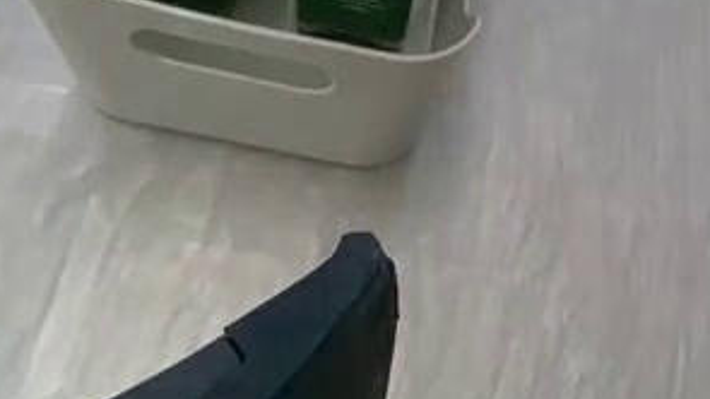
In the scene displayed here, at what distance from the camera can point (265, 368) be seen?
0.232 ft

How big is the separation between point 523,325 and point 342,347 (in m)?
0.21

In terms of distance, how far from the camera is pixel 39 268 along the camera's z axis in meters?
0.28

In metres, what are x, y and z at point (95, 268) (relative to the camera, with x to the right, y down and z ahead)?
(-0.084, 0.022, 0.279)

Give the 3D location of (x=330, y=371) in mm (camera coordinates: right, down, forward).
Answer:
(-2, 17, 78)

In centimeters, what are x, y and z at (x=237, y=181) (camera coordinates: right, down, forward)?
(-4.2, -0.7, 29.8)

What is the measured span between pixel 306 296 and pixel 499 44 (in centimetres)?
27.6

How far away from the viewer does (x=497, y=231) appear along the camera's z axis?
0.983 feet

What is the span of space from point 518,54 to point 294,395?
293mm

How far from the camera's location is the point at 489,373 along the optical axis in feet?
0.90

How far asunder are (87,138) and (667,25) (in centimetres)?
26.1

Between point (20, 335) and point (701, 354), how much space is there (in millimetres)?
235

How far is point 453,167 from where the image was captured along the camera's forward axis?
31.1cm

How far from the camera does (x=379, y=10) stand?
0.29m

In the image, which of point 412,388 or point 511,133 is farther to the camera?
point 511,133

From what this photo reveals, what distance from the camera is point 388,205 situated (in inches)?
11.82

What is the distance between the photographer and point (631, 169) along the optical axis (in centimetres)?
31.9

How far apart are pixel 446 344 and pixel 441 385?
1.4cm

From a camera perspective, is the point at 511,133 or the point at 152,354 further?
the point at 511,133

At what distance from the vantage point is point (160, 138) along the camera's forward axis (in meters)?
0.30
